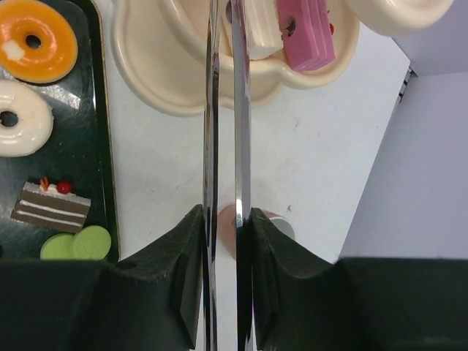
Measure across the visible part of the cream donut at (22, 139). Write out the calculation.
Real span ≈ 6.3 cm
Edge pixels: (26, 86), (26, 155)
Apparent span = 155 − 86 = 69 px
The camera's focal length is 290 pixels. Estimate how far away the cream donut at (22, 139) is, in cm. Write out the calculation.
Distance from the camera = focal length × real span / apparent span = 290 × 6.3 / 69 = 26.5 cm
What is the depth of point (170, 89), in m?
0.35
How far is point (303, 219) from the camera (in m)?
0.52
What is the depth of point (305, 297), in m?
0.05
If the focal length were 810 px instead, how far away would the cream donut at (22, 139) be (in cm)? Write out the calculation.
Distance from the camera = focal length × real span / apparent span = 810 × 6.3 / 69 = 74.0 cm
